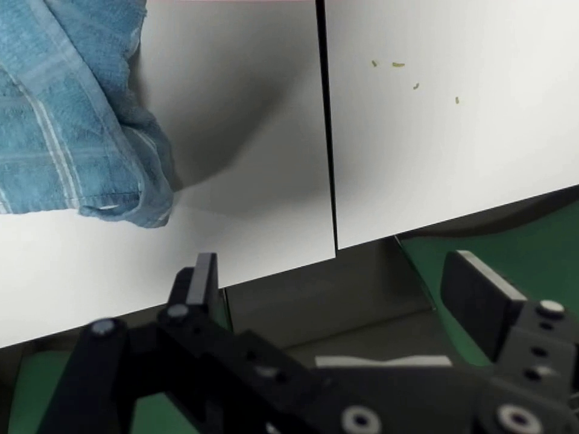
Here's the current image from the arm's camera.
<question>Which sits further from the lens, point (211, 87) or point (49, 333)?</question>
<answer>Of the pair point (49, 333) and point (211, 87), the one farther out is point (49, 333).</answer>
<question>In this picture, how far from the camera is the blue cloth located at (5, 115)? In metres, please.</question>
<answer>The depth at the blue cloth located at (5, 115) is 0.26m.</answer>
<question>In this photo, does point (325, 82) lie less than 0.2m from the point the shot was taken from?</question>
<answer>no</answer>
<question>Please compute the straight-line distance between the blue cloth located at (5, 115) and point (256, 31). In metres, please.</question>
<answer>As the crow flies, the blue cloth located at (5, 115) to point (256, 31) is 0.18m.</answer>
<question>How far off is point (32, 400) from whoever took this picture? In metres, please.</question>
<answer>The depth at point (32, 400) is 0.78m.</answer>
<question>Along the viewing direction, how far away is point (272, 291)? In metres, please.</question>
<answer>The distance from the camera to point (272, 291) is 1.06m.</answer>
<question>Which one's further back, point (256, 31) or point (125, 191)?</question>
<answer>Of point (256, 31) and point (125, 191), the one farther from the camera is point (125, 191).</answer>
